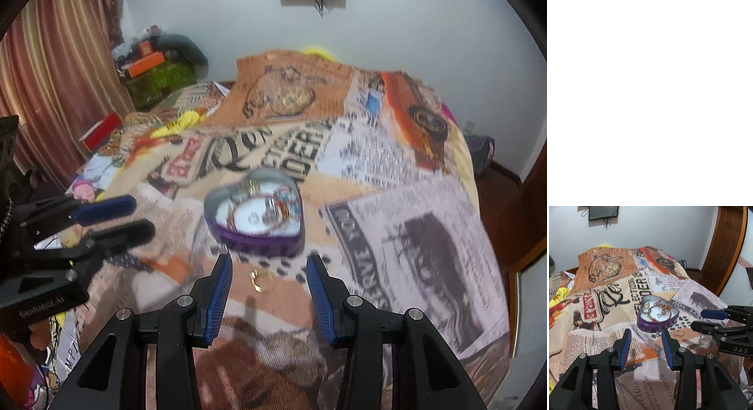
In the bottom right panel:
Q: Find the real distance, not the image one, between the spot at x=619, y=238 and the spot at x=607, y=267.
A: 94.7 cm
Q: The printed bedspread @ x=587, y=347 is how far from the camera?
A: 16.1 cm
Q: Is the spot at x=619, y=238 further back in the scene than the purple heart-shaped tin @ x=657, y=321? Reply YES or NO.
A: YES
